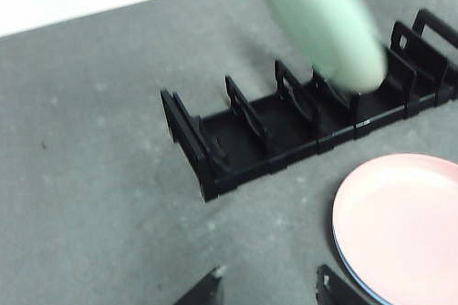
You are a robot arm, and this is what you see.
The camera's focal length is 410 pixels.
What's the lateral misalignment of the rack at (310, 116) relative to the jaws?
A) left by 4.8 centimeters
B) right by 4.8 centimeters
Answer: B) right by 4.8 centimeters
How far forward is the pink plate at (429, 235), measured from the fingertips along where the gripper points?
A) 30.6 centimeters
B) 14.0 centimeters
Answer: A) 30.6 centimeters
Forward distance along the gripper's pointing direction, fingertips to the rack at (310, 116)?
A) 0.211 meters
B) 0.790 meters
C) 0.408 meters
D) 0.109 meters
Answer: C) 0.408 meters
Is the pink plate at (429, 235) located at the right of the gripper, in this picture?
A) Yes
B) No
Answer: A) Yes
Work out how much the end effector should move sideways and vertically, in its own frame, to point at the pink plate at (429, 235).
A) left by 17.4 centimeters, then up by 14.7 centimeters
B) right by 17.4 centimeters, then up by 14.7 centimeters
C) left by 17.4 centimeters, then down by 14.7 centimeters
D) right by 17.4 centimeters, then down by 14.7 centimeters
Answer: D) right by 17.4 centimeters, then down by 14.7 centimeters
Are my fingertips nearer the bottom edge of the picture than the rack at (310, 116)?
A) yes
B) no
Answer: A) yes
